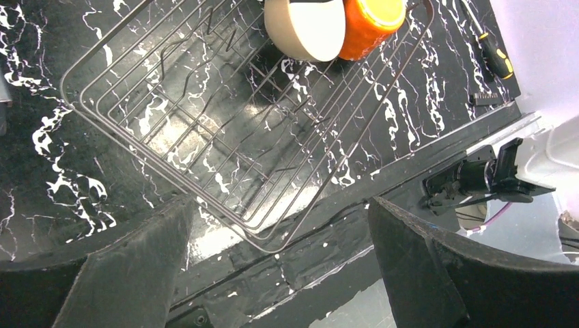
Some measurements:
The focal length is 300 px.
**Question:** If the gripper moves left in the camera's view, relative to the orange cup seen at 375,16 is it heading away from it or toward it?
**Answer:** away from it

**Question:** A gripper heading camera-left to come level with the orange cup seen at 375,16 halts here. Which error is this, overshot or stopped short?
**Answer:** overshot

